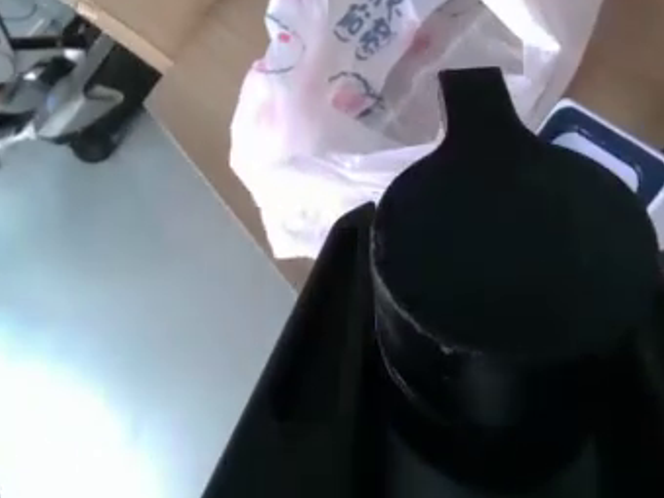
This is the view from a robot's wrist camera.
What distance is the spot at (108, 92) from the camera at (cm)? It's about 228.3 centimetres away.
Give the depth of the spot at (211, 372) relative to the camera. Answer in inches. Maybe 67.3 inches.
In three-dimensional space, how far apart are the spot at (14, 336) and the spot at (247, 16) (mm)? Somewhere around 1973 millimetres.
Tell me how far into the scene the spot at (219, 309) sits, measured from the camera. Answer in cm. Close to 178.0 centimetres.
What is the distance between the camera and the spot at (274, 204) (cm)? I'd say 49.2 centimetres.
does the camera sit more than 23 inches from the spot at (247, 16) yep
